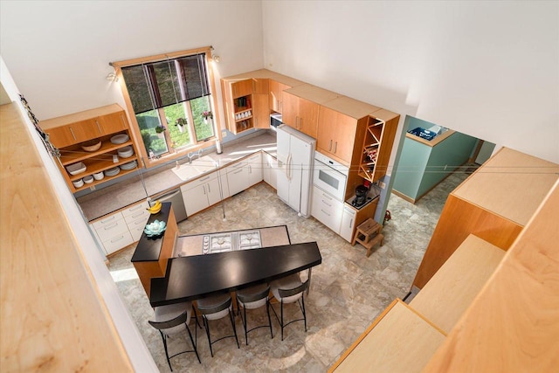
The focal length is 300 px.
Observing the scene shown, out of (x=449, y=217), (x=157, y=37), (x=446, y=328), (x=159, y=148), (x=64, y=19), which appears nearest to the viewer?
(x=446, y=328)

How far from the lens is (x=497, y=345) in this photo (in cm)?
69

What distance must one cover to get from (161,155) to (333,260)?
363 cm

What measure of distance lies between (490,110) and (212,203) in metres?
4.74

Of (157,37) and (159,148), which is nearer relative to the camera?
(157,37)

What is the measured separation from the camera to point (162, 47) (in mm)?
4688

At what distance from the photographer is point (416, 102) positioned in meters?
3.94

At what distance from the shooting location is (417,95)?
12.8ft

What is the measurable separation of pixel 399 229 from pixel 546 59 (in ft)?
11.1

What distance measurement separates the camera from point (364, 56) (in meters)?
4.28

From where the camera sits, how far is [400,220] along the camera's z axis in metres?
5.73

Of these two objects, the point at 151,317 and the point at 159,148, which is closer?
the point at 151,317

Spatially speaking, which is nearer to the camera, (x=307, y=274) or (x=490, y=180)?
(x=490, y=180)

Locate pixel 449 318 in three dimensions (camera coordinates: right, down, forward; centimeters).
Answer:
(134, 104, 233)

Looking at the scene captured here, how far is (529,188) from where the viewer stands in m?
2.93

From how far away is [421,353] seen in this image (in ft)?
6.48

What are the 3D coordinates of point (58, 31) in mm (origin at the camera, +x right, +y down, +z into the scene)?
(-2842, -1995, 3789)

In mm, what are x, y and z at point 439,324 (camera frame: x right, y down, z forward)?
(1247, 1074, 2297)

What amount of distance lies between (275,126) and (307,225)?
82.1 inches

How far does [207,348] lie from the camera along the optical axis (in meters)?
3.88

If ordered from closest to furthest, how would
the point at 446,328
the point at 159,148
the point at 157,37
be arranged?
the point at 446,328 < the point at 157,37 < the point at 159,148

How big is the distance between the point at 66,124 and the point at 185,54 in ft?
6.87

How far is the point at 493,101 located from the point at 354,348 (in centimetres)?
306
